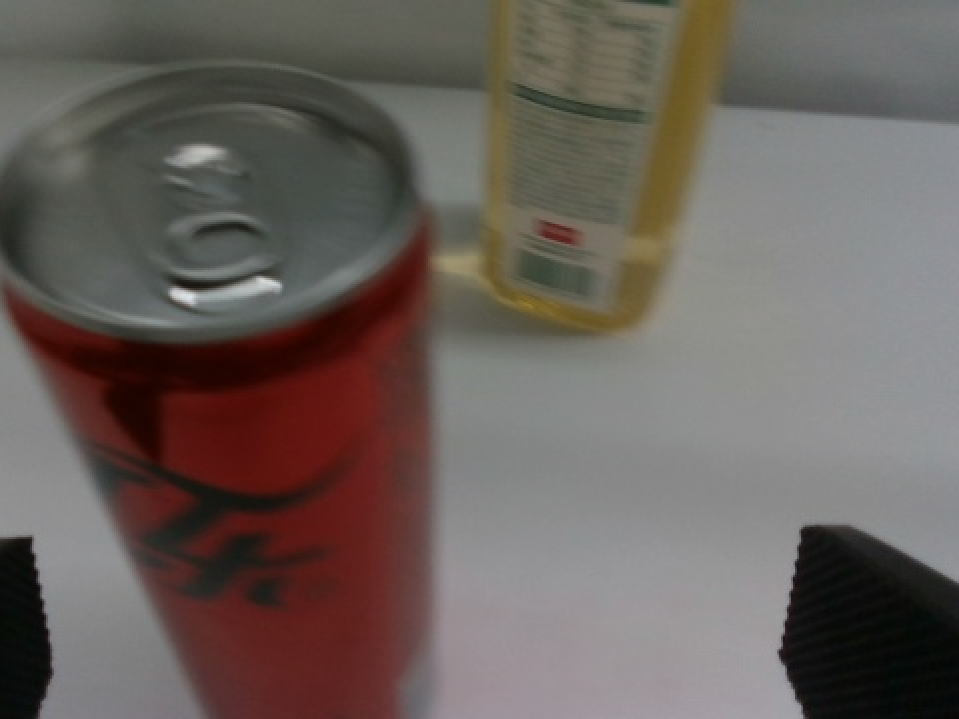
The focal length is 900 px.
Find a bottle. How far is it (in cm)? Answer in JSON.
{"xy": [606, 66], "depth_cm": 22.7}
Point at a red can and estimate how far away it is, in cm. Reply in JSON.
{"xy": [210, 226], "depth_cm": 12.8}
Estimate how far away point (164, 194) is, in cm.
13.3
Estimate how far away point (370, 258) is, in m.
0.132
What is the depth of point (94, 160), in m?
0.142
